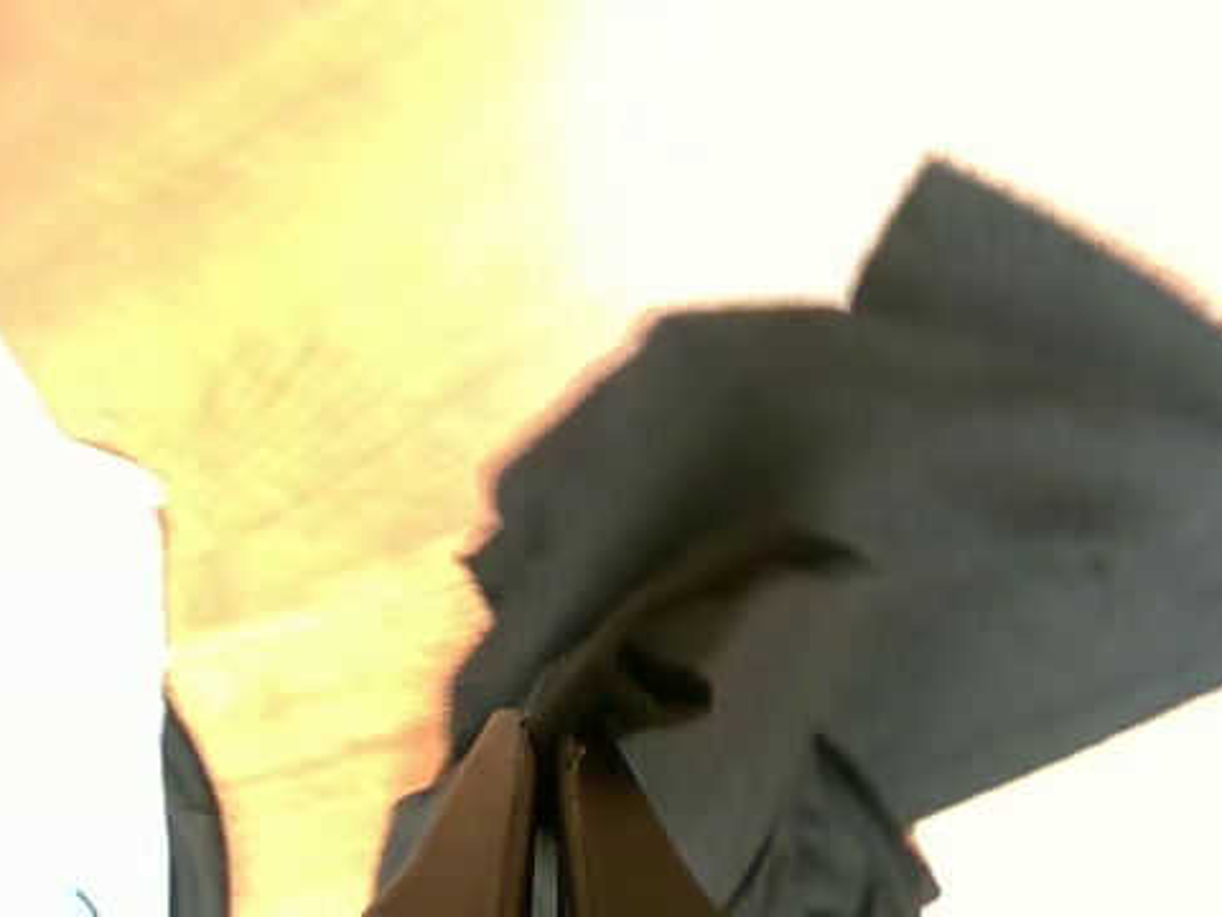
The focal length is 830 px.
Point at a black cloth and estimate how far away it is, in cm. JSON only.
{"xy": [1080, 485], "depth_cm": 27.6}
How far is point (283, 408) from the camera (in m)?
0.381
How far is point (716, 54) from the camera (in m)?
0.306
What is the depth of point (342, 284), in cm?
36.4
